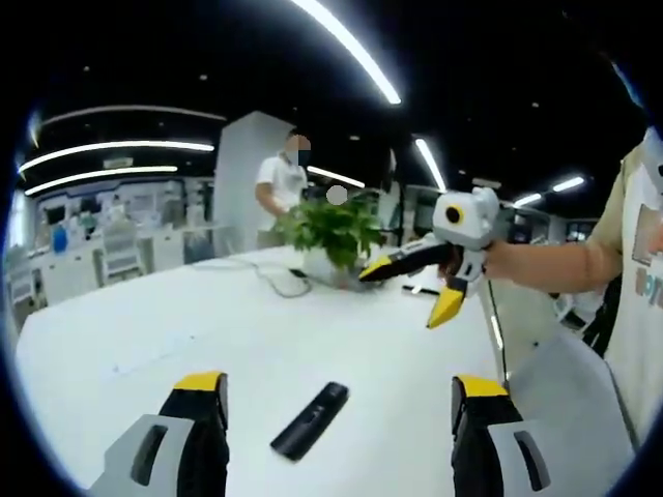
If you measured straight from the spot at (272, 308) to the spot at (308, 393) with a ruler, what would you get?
32.0 centimeters.
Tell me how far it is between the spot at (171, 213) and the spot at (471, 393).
403.6 centimeters.
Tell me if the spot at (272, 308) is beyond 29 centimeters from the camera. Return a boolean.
True
